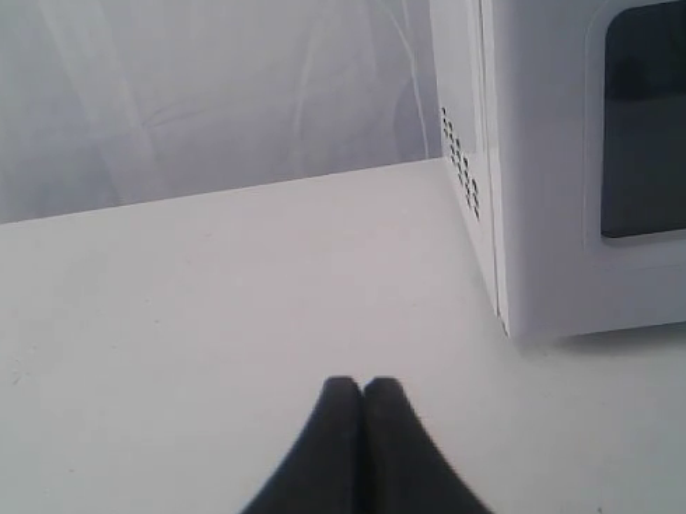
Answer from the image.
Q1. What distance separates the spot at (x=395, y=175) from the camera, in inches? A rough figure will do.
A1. 23 in

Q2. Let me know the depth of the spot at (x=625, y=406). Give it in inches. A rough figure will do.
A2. 14 in

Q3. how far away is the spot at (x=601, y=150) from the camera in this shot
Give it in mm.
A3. 289 mm

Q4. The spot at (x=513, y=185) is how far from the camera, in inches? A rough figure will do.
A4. 12 in

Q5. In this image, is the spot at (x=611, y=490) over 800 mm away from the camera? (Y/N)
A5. N

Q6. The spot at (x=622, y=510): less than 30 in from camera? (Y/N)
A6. Y

